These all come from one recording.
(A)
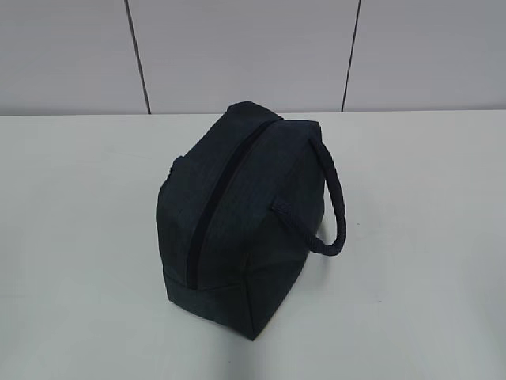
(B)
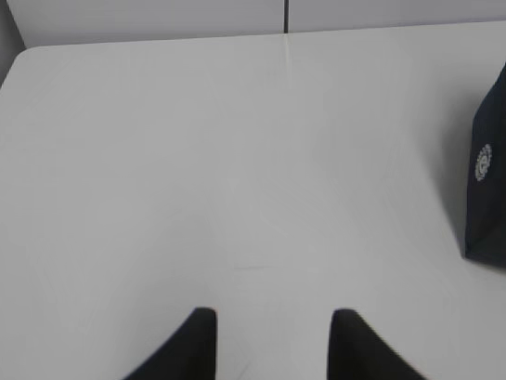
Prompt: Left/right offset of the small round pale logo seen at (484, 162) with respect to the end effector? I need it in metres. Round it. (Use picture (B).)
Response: right by 0.20 metres

